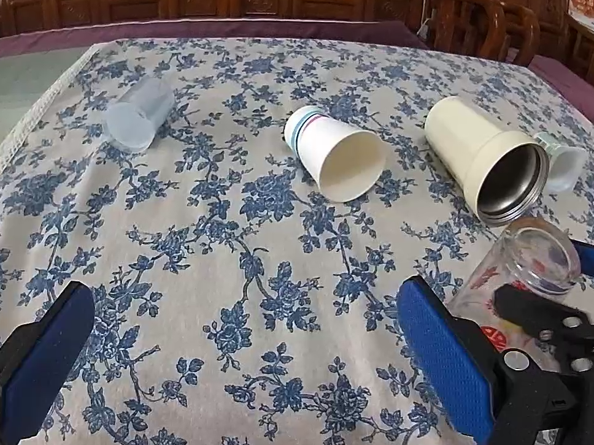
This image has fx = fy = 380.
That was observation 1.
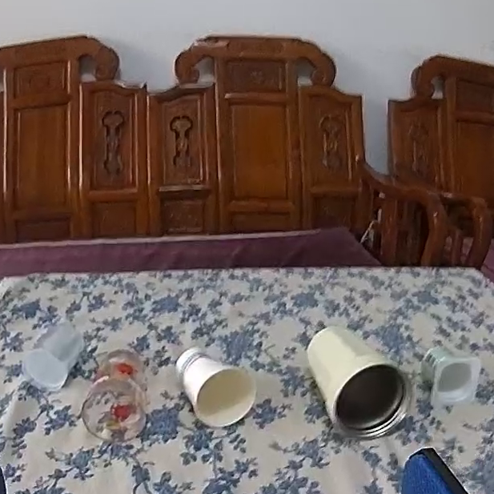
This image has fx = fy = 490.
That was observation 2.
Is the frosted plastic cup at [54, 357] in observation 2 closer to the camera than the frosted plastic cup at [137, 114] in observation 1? no
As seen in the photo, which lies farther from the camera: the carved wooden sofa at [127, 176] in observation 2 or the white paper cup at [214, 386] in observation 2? the carved wooden sofa
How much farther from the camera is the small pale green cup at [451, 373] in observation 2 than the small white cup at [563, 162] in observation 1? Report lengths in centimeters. 20.9 cm
